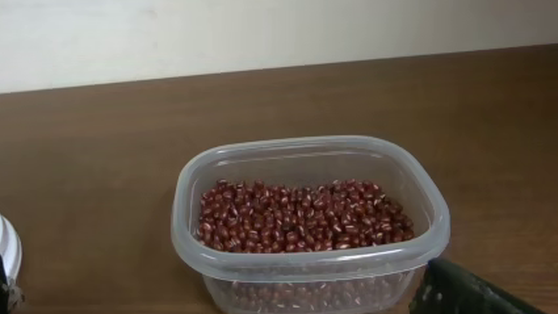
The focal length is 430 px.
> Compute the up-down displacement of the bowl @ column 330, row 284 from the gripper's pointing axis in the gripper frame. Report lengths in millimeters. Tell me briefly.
110 millimeters down in the tool frame.
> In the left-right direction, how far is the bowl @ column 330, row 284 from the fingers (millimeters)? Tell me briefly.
Roughly 62 millimeters right.
